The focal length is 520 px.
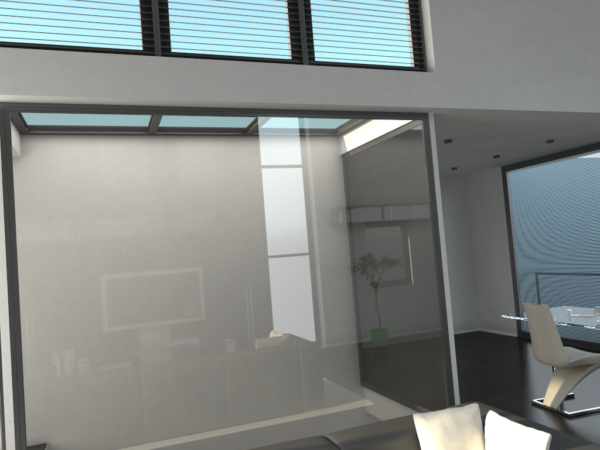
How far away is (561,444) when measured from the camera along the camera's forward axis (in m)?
2.28

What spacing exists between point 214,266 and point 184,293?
278 mm

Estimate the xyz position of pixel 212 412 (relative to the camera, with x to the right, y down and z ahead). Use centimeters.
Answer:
(-62, 132, 365)

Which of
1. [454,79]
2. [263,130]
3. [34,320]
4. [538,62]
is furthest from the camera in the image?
[538,62]

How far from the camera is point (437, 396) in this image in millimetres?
4298

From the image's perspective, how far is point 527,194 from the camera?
7.86 meters

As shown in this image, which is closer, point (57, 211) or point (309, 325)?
point (57, 211)

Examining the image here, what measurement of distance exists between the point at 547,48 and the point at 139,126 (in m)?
3.74

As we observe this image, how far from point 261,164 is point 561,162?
5.17m

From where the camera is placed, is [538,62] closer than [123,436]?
No

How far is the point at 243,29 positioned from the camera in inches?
156

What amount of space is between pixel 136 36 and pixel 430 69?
238 centimetres

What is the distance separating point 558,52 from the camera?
486 centimetres

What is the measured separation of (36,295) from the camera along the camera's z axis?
3.32 metres

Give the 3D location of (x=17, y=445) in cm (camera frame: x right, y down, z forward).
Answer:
(-175, 137, 322)

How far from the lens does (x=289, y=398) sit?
3.85 metres

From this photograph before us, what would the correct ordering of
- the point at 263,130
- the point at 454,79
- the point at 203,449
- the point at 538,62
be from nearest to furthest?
the point at 203,449 < the point at 263,130 < the point at 454,79 < the point at 538,62

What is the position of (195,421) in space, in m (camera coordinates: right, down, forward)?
(-0.73, 1.36, 3.60)

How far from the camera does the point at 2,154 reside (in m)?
3.31

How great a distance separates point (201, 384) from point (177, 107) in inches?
77.6

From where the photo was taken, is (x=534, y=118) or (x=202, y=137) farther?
(x=534, y=118)

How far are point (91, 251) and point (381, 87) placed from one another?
2504 mm

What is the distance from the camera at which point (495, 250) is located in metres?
8.53
